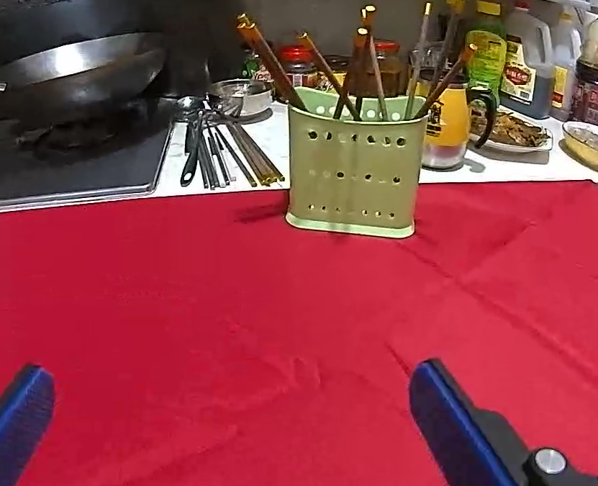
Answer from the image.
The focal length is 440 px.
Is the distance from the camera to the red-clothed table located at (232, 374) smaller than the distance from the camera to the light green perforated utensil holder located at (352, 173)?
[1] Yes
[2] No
1
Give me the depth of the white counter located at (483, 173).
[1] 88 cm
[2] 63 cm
2
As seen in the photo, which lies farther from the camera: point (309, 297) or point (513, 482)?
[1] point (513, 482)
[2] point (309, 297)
2
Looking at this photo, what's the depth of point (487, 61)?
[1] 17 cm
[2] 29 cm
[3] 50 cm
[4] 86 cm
4
